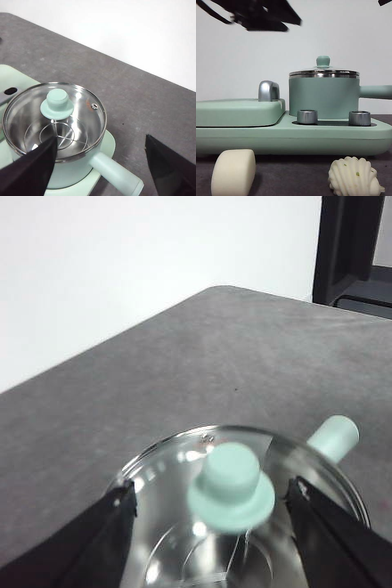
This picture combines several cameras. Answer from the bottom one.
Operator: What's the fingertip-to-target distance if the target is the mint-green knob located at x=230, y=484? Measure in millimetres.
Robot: Looks like 92 millimetres.
